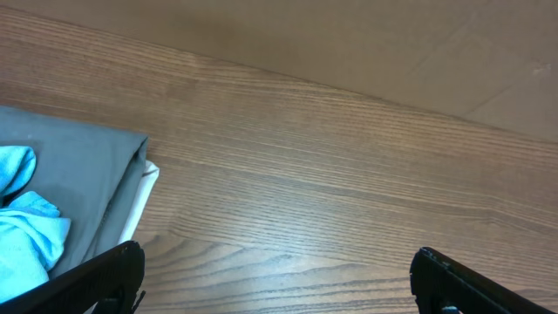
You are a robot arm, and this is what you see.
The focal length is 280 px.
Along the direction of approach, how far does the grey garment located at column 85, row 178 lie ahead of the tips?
135 mm
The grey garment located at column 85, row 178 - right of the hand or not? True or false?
false
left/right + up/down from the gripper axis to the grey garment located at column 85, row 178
165 mm left and 48 mm down
